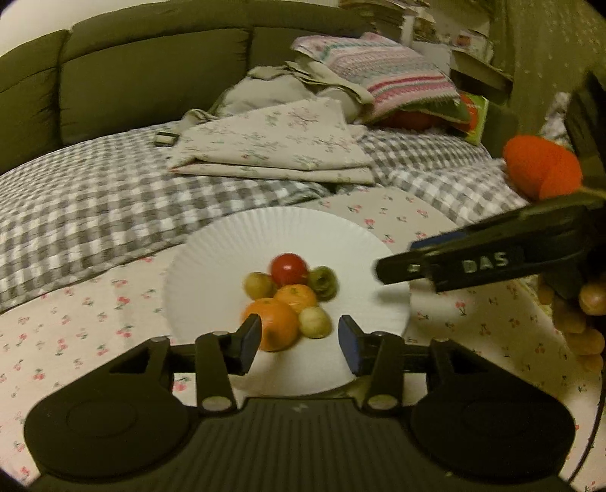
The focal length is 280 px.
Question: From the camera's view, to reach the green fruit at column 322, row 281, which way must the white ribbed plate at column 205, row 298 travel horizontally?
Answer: right

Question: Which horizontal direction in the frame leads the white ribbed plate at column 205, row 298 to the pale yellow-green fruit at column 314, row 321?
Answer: right

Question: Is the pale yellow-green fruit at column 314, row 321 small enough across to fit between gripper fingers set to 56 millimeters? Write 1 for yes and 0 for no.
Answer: 1

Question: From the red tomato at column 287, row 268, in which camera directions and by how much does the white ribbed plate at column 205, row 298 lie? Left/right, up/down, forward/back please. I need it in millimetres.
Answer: left by 70 millimeters, down by 25 millimeters and back by 18 millimeters

